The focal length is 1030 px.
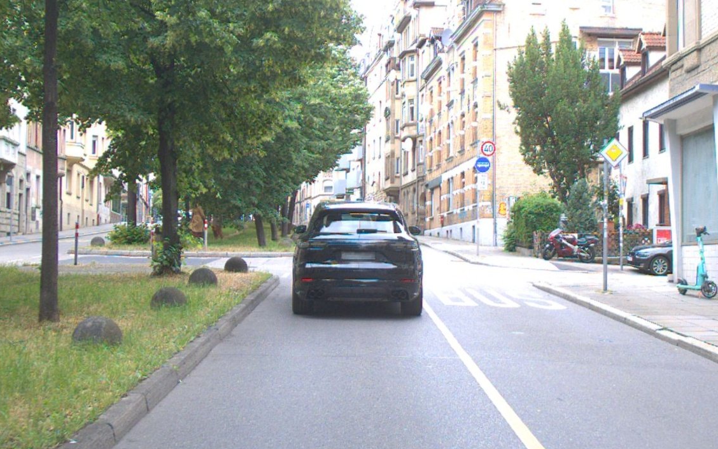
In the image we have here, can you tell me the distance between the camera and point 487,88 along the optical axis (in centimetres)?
5337

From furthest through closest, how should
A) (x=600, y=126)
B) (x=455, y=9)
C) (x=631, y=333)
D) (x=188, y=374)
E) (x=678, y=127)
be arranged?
1. (x=455, y=9)
2. (x=600, y=126)
3. (x=678, y=127)
4. (x=631, y=333)
5. (x=188, y=374)

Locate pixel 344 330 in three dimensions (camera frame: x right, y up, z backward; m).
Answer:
(-0.18, -1.32, -13.46)

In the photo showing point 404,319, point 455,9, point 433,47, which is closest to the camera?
point 404,319

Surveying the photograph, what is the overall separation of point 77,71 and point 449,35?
4522 centimetres

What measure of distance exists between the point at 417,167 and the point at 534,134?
32.6 m

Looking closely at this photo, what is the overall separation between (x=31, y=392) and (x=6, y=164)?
1859 inches

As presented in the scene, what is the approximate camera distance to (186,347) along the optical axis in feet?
34.1

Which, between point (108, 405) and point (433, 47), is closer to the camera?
point (108, 405)

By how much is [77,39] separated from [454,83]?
156 feet

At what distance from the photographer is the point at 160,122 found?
2000 centimetres

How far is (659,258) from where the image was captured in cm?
3378

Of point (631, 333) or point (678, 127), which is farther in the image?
point (678, 127)

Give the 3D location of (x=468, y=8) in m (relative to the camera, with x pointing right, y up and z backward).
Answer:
(6.19, 11.59, -57.69)

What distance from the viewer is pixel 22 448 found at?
5.81m

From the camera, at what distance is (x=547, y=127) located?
43491 mm

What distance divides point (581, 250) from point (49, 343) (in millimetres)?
29278

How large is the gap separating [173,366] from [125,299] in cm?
574

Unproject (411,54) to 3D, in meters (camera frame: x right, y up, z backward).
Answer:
(3.96, 12.26, -77.38)

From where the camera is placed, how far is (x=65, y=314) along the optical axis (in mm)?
12860

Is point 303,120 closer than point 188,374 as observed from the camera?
No

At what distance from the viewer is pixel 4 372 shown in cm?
758

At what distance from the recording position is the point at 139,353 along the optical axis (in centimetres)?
975
